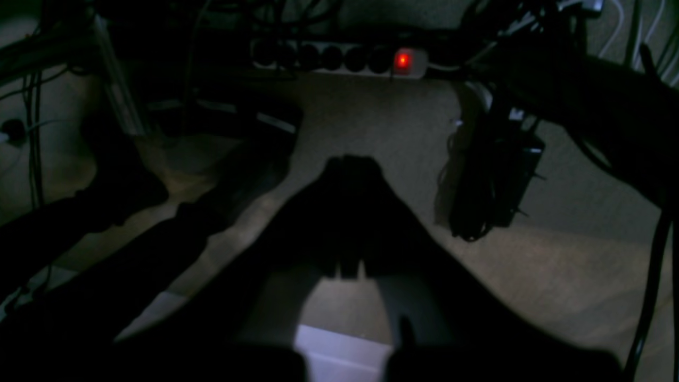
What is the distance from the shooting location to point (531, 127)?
537 millimetres

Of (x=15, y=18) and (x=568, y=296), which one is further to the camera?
(x=568, y=296)

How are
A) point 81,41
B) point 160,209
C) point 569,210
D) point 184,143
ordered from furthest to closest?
point 160,209, point 184,143, point 569,210, point 81,41

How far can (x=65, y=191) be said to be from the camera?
93.5cm

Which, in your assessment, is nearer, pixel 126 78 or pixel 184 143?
pixel 126 78

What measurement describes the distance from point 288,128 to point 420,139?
293 mm

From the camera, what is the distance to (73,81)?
71.6 centimetres

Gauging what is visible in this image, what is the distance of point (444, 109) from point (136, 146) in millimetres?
809

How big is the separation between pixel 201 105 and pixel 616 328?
126.8cm

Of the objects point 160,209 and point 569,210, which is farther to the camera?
point 160,209

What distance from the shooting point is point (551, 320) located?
82.9 centimetres

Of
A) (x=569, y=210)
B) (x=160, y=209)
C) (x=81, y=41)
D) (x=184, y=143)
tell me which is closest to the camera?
(x=81, y=41)

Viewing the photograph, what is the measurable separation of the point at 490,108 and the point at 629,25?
0.270 meters

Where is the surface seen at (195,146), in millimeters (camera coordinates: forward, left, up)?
(770, 380, 117)

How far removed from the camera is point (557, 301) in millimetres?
795

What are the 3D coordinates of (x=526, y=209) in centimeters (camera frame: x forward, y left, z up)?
(68.7, -45.3, -4.4)

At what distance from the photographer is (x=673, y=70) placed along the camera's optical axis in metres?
0.499

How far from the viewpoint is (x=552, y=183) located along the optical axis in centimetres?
64.4

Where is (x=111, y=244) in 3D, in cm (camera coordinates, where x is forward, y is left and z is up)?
(101.8, 79.8, -18.8)

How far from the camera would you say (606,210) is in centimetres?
65.2

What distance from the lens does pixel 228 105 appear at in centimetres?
63.9

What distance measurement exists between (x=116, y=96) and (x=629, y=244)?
4.067 feet

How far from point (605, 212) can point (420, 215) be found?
1.385 ft
